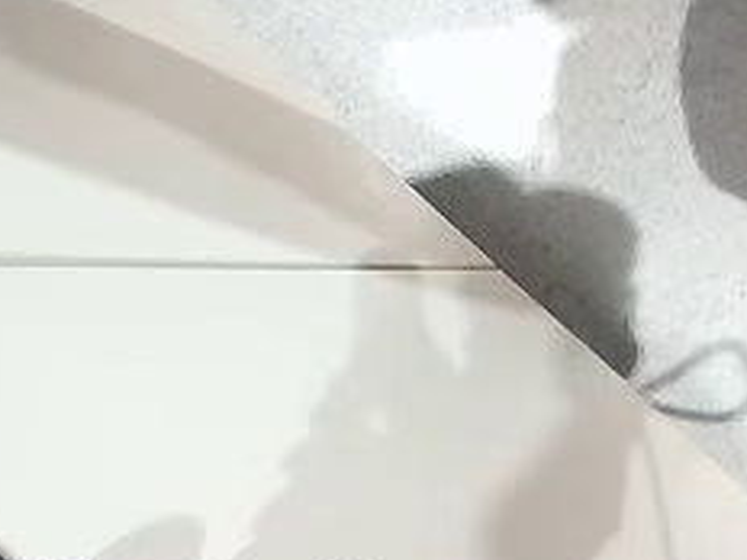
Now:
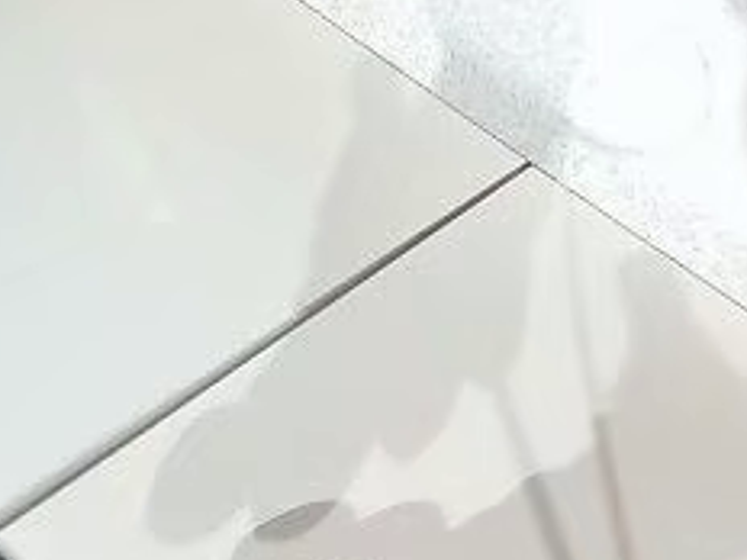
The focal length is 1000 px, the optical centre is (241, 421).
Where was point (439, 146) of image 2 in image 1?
[411, 222]
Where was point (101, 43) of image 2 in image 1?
[103, 44]
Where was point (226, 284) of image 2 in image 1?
[156, 218]
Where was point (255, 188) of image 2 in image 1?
[214, 177]
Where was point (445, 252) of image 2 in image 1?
[389, 285]
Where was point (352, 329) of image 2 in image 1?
[271, 293]
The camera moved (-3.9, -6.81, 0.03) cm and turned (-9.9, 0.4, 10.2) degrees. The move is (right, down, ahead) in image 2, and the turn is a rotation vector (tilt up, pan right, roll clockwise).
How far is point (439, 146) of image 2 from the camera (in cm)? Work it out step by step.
Match in image 1: (411, 222)
Lens distortion: small
With the camera's turn undone = (411, 222) rotated by (9.9, -0.4, -10.2) degrees = (357, 7)
Disparity in y = 7 - 146 = -139 px
Pixels from centre = 7 - 421 = -414 px
Depth = (focal length * move down - pixels from centre * move ahead) / disparity = (1000 * (-6.81) - (-414) * 0.03) / (-139) = (-6810 - (-12.42)) / (-139) = -6797.58 / (-139) = 48.9 cm
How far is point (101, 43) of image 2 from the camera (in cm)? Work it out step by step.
Match in image 1: (103, 44)
Lens distortion: small
With the camera's turn undone = (103, 44) rotated by (9.9, -0.4, -10.2) degrees = (-2, -134)
Disparity in y = -134 - 43 = -177 px
Pixels from centre = -134 - 421 = -555 px
Depth = (focal length * move down - pixels from centre * move ahead) / disparity = (1000 * (-6.81) - (-555) * 0.03) / (-177) = (-6810 - (-16.65)) / (-177) = -6793.35 / (-177) = 38.4 cm
